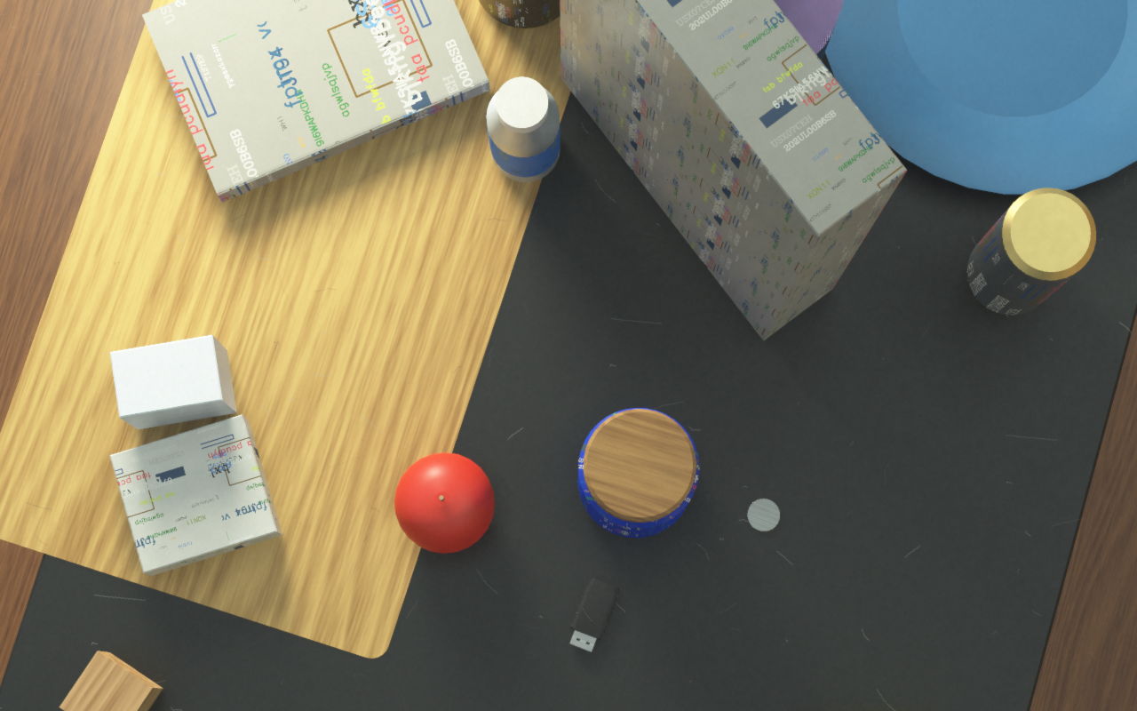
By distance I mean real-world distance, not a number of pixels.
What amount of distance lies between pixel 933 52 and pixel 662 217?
19.8cm

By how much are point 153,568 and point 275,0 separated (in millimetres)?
355

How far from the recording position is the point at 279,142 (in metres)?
1.524

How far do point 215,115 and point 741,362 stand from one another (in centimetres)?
35.5

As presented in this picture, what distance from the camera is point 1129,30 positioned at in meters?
1.551

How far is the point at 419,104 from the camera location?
1528mm

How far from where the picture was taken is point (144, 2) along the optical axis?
7.407 feet

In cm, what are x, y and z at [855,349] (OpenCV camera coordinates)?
(17.6, -0.4, 152.8)

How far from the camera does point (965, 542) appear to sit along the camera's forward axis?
151.1cm

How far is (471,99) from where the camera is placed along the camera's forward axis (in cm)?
155.0

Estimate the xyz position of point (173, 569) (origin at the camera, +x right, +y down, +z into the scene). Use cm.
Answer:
(-23.9, 12.9, 150.9)

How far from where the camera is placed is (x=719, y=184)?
1.322m

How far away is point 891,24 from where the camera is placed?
1.551 m

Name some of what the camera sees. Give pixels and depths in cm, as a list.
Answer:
- book (307, 76): 153.0 cm
- bottle (523, 130): 143.2 cm

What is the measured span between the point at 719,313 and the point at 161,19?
38.8 centimetres
